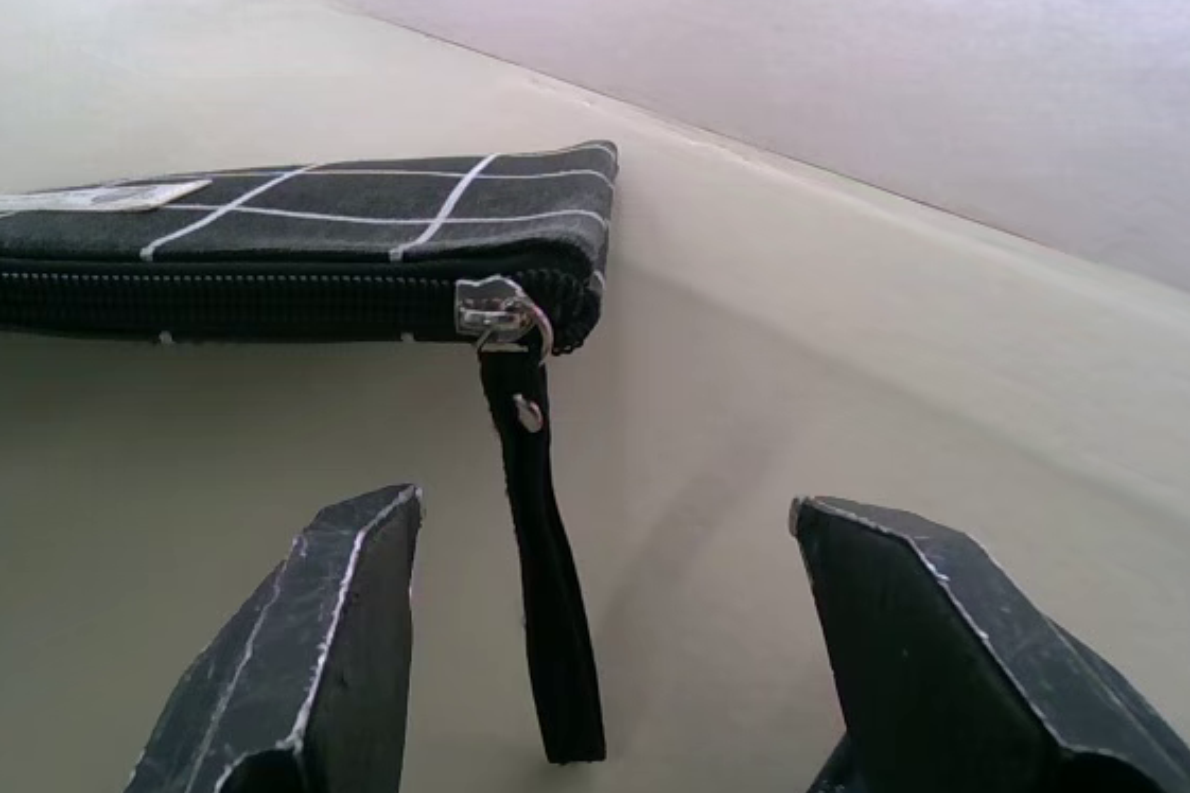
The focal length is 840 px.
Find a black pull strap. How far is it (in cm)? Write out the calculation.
Location: (563, 668)
Edges: (511, 353), (577, 759)
Apparent span = √((577 - 511)² + (759 - 353)²) = 411 px
Physical span ≈ 5.5 cm
Distance = focal length · physical span / apparent span = 840 · 5.5 / 411 = 11.2 cm
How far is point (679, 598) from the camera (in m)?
0.127
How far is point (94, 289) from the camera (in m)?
0.125
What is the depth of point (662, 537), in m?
0.136
